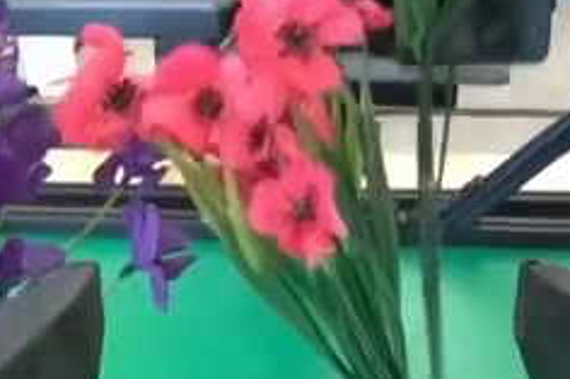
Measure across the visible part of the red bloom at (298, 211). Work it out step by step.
Physical span ≈ 2.5 cm
Opposite edges: (278, 240), (328, 172)
Span in the image = √((328 − 278)² + (240 − 172)²) = 84 px
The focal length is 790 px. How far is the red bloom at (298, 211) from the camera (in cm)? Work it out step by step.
Distance = focal length × physical span ÷ span in the image = 790 × 2.5 ÷ 84 = 23.5 cm
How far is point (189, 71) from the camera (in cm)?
21.6
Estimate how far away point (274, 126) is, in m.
0.22
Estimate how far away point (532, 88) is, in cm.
287.9
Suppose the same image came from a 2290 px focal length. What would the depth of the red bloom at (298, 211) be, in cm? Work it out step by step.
Distance = focal length × physical span ÷ span in the image = 2290 × 2.5 ÷ 84 = 68.2 cm
